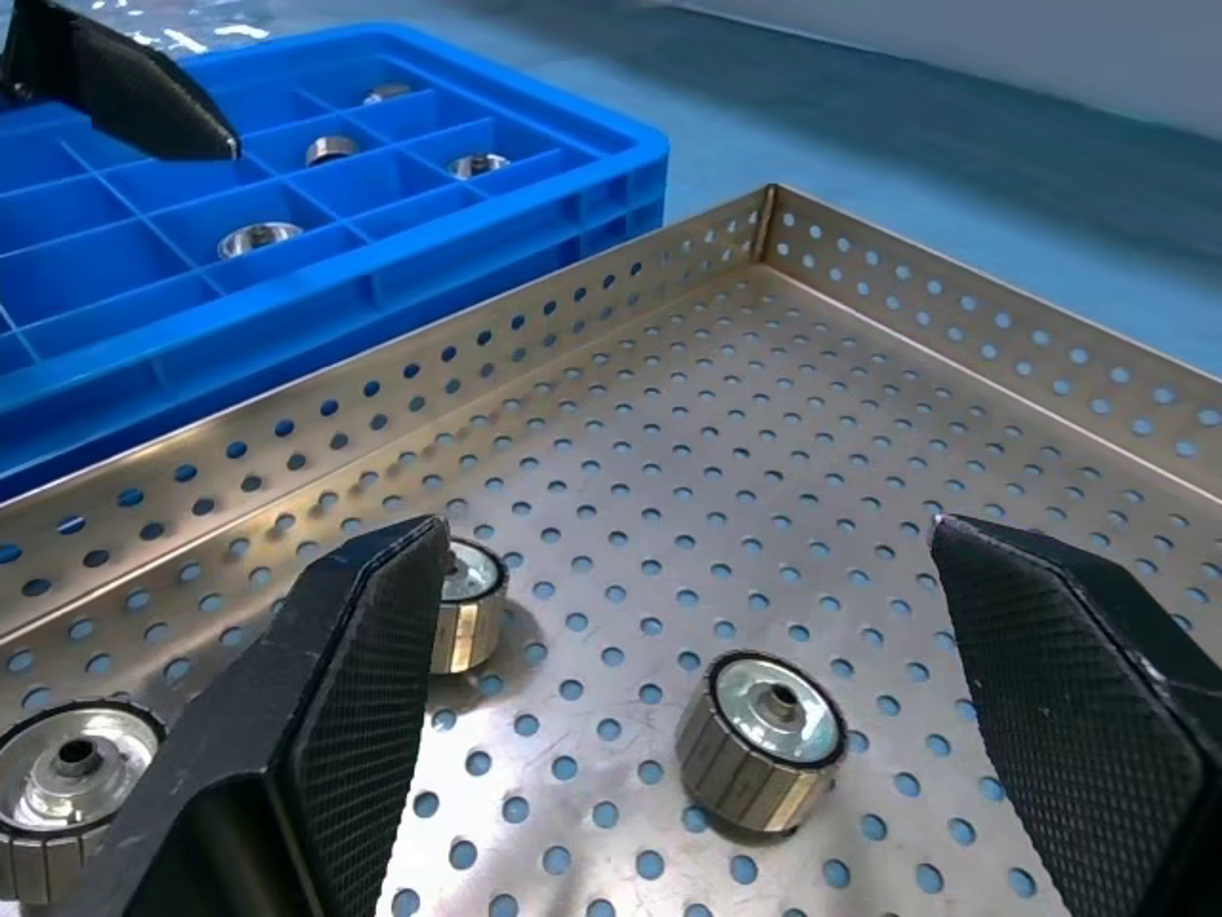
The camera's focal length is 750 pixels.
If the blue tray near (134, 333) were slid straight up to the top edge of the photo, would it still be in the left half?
Yes
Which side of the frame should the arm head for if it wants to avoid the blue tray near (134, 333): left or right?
Right
